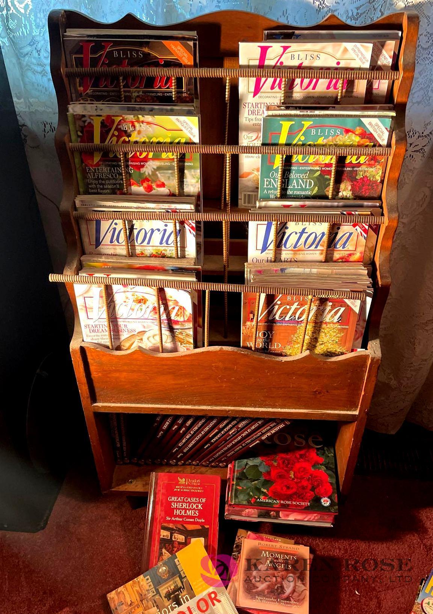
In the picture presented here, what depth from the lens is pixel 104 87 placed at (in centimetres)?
97

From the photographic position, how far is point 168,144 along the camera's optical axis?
94 cm

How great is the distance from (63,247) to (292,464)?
0.98 m

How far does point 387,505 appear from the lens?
1.51 meters

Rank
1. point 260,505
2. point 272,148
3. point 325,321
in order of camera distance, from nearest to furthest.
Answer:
point 272,148 < point 325,321 < point 260,505

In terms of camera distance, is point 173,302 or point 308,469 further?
point 308,469

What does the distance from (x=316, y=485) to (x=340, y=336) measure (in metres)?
0.49

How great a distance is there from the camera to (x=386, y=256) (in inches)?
39.6

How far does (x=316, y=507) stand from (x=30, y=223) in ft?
3.76

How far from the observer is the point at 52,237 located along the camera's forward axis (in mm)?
1491

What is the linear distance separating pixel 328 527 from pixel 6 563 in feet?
3.17

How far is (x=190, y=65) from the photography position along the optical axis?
95 centimetres

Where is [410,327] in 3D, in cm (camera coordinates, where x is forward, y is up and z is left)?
(150, -7, -63)

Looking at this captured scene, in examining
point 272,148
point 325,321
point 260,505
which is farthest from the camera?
point 260,505

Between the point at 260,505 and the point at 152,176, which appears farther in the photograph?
the point at 260,505

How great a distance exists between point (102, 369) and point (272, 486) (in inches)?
23.6

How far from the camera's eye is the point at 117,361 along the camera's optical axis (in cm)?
111

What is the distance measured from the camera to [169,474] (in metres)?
1.36

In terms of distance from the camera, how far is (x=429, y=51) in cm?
111

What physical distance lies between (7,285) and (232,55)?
83 cm

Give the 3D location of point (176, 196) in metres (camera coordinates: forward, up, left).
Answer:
(1.01, 0.24, 0.09)

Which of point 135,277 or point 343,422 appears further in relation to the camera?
point 343,422

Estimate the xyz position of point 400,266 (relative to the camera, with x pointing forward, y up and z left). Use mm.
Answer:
(1450, 126, -574)
